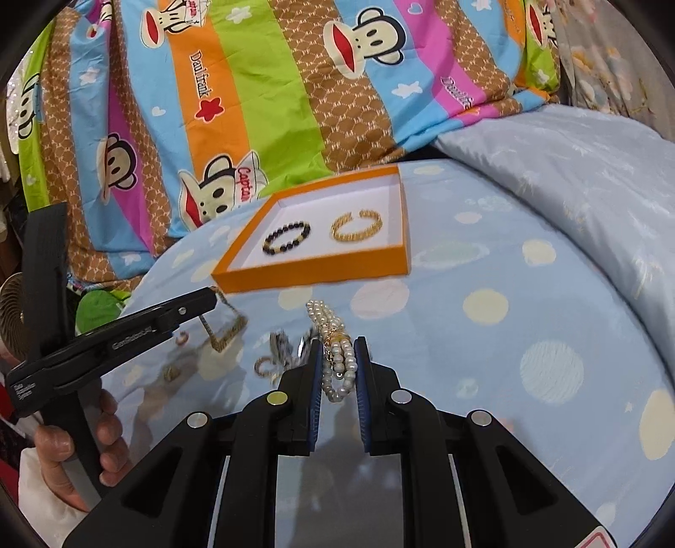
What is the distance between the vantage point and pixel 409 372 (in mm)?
154

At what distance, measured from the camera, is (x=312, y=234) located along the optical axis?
1.057 ft

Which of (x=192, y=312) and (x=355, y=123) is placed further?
(x=355, y=123)

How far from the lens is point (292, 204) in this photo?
412 millimetres

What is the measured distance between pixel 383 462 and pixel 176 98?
2.369ft

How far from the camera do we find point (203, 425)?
0.057 m

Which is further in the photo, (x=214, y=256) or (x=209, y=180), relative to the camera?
(x=209, y=180)

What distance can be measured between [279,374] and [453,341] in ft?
0.410

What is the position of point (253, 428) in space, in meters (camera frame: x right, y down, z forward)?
(-0.023, 0.038, 0.059)

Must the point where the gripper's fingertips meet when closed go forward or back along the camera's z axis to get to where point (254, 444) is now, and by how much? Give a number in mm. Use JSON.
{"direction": "back", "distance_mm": 76}

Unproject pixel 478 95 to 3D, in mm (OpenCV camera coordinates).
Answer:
(305, -412, 401)

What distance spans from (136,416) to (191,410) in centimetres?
8.9

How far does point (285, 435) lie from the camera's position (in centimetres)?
6.2

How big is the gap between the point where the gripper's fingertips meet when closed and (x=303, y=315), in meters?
0.098

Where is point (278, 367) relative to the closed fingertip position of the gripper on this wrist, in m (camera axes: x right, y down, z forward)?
(-0.047, 0.026, 0.058)

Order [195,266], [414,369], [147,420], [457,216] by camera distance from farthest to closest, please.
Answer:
1. [195,266]
2. [457,216]
3. [147,420]
4. [414,369]

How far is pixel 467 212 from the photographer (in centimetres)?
26.1

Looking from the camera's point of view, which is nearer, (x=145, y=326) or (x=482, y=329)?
(x=145, y=326)

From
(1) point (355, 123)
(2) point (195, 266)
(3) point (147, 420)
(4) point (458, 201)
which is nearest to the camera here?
(3) point (147, 420)

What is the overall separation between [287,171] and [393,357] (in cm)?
44.2

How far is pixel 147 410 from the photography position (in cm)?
18.5

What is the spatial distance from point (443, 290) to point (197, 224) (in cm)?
52.3

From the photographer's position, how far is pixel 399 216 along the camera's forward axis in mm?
293

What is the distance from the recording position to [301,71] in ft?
1.378

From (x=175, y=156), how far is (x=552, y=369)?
673mm

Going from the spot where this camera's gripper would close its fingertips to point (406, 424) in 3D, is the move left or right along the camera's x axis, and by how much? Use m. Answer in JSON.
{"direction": "right", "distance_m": 0.018}

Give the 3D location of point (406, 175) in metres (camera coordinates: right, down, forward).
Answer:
(0.107, -0.170, 0.378)
